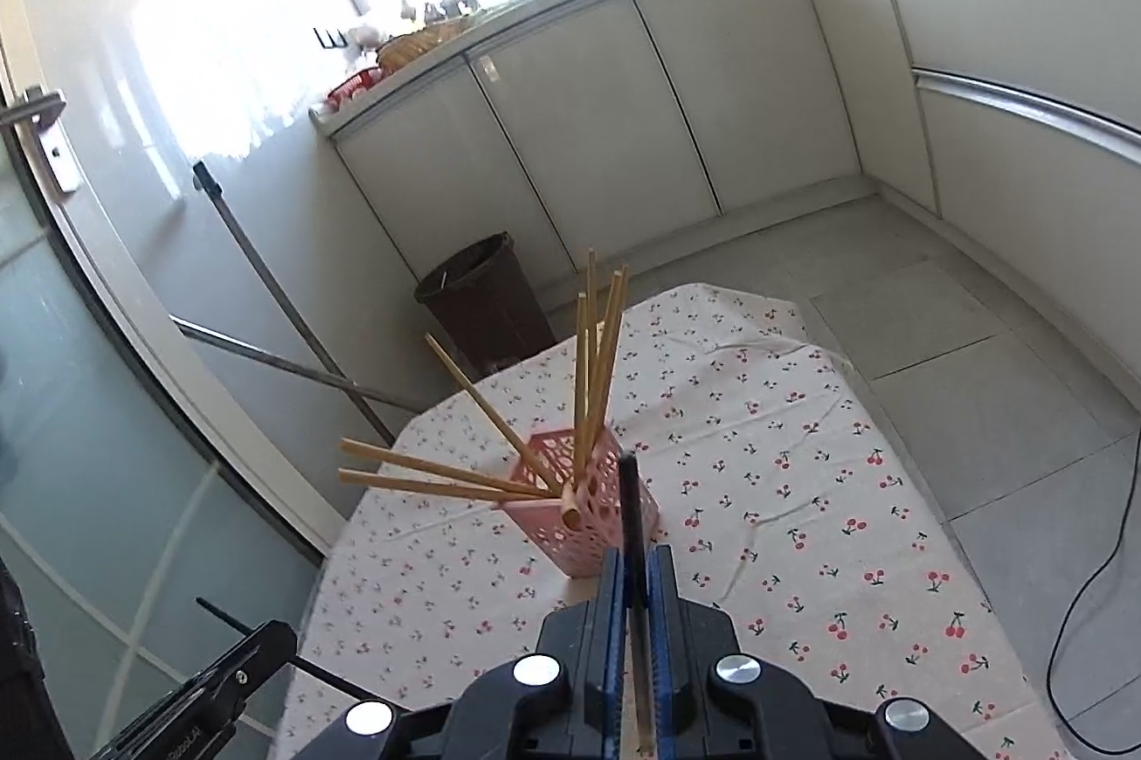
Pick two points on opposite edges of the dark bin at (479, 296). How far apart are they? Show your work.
Real size: about 22.0 cm
Edge pixels: (442, 326), (531, 287)
Size in pixels = sqrt((531 - 442)^2 + (326 - 287)^2) = 97 px
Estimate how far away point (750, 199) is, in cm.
127.1
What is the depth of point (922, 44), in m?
0.643
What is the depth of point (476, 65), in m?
0.985
